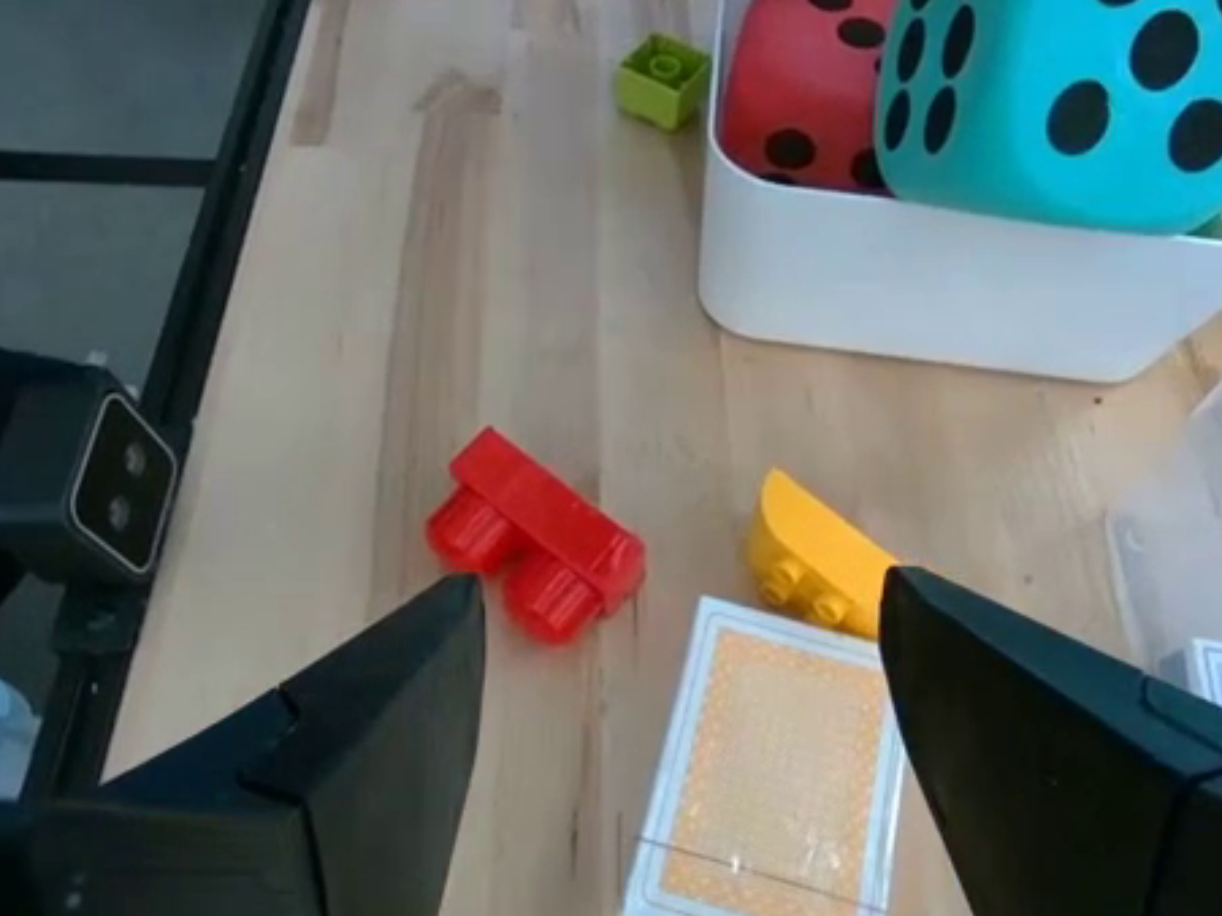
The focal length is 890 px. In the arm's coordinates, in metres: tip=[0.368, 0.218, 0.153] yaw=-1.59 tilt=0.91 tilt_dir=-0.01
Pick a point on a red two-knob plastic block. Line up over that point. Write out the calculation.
Red two-knob plastic block: at (540, 537)
Going straight down, the gripper lands at: (666, 825)
Error right in the image ~ -0.034 m
Error up in the image ~ 0.075 m
Image right, in the arm's axes = (cos(yaw), sin(yaw)) = (cos(-1.59), sin(-1.59)) = (-0.019, -1.000)
Image up, in the arm's axes = (-sin(yaw), cos(yaw)) = (1.000, -0.019)
Move = error right * image right + error up * image up = -0.034 * (-0.019, -1.000) + 0.075 * (1.000, -0.019) = (0.076, 0.033) m
Goal = tip + move = (0.368, 0.218) + (0.076, 0.033) = (0.444, 0.251) m
Distance to move = sqrt(0.076**2 + 0.033**2) = 0.083 m
Already lined up (within 0.02 m)? 0.083 >= 0.02, so no
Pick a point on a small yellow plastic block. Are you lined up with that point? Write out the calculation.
Small yellow plastic block: at (816, 554)
Going straight down, the gripper lands at: (666, 825)
Error right in the image ~ 0.046 m
Error up in the image ~ 0.073 m
Image right, in the arm's axes = (cos(yaw), sin(yaw)) = (cos(-1.59), sin(-1.59)) = (-0.019, -1.000)
Image up, in the arm's axes = (-sin(yaw), cos(yaw)) = (1.000, -0.019)
Move = error right * image right + error up * image up = 0.046 * (-0.019, -1.000) + 0.073 * (1.000, -0.019) = (0.072, -0.047) m
Goal = tip + move = (0.368, 0.218) + (0.072, -0.047) = (0.440, 0.171) m
Distance to move = sqrt(0.072**2 + (-0.047)**2) = 0.086 m
Lined up (within 0.02 m)? 0.086 >= 0.02, so no
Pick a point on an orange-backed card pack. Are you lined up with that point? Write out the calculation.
Orange-backed card pack: at (757, 754)
Going straight down, the gripper lands at: (666, 825)
Error right in the image ~ 0.026 m
Error up in the image ~ 0.018 m
Image right, in the arm's axes = (cos(yaw), sin(yaw)) = (cos(-1.59), sin(-1.59)) = (-0.019, -1.000)
Image up, in the arm's axes = (-sin(yaw), cos(yaw)) = (1.000, -0.019)
Move = error right * image right + error up * image up = 0.026 * (-0.019, -1.000) + 0.018 * (1.000, -0.019) = (0.018, -0.026) m
Goal = tip + move = (0.368, 0.218) + (0.018, -0.026) = (0.386, 0.192) m
Distance to move = sqrt(0.018**2 + (-0.026)**2) = 0.032 m
Lined up (within 0.02 m)? 0.032 >= 0.02, so no
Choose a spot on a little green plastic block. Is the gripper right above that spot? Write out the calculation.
Little green plastic block: at (665, 79)
Going straight down, the gripper lands at: (666, 825)
Error right in the image ~ 0.006 m
Error up in the image ~ 0.300 m
Image right, in the arm's axes = (cos(yaw), sin(yaw)) = (cos(-1.59), sin(-1.59)) = (-0.019, -1.000)
Image up, in the arm's axes = (-sin(yaw), cos(yaw)) = (1.000, -0.019)
Move = error right * image right + error up * image up = 0.006 * (-0.019, -1.000) + 0.300 * (1.000, -0.019) = (0.300, -0.012) m
Goal = tip + move = (0.368, 0.218) + (0.300, -0.012) = (0.668, 0.206) m
Distance to move = sqrt(0.300**2 + (-0.012)**2) = 0.300 m
Lined up (within 0.02 m)? 0.300 >= 0.02, so no
